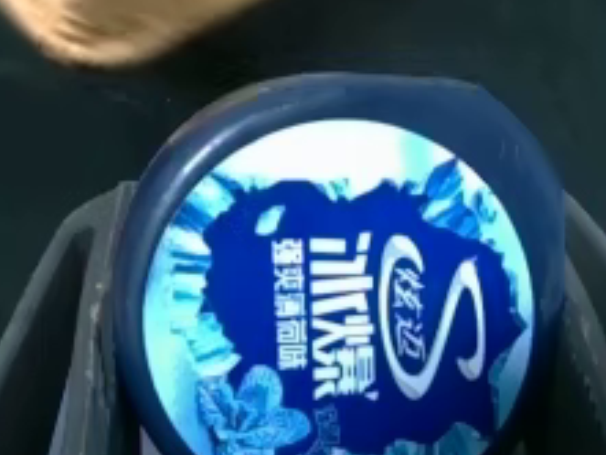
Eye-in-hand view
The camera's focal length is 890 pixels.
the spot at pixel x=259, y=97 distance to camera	0.091 metres
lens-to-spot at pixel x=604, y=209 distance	0.285 metres
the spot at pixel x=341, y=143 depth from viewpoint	0.089 metres
